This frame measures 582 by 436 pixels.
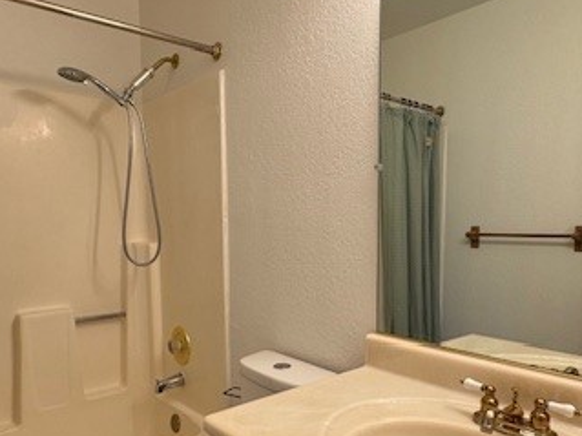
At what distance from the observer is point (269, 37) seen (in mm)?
1553

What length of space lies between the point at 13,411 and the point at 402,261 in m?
1.70

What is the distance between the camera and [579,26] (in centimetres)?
92

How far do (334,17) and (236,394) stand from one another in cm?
122

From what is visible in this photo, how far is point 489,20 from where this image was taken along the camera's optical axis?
1.04 meters

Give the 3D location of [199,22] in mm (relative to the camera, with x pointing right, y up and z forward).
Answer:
(-337, 711, 1888)

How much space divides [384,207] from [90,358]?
156 centimetres

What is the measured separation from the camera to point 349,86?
130 cm

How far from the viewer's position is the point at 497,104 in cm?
103

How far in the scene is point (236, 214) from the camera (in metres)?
1.71

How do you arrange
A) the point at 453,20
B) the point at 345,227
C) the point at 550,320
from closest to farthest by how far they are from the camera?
the point at 550,320 → the point at 453,20 → the point at 345,227

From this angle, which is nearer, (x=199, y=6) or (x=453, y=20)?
(x=453, y=20)

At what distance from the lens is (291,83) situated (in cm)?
147

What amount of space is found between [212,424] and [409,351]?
50 cm

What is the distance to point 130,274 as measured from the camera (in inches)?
86.4

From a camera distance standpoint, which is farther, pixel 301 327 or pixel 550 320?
pixel 301 327

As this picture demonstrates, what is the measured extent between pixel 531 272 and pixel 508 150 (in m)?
0.26

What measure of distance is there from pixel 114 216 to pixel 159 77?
647 mm

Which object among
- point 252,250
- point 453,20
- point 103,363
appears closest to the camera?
point 453,20

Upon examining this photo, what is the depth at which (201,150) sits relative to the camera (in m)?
1.87

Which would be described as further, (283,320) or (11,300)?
(11,300)

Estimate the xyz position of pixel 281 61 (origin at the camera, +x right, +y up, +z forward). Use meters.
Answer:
(-0.02, 0.46, 1.50)

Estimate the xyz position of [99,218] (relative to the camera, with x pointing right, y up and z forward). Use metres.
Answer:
(-0.86, -0.02, 2.18)
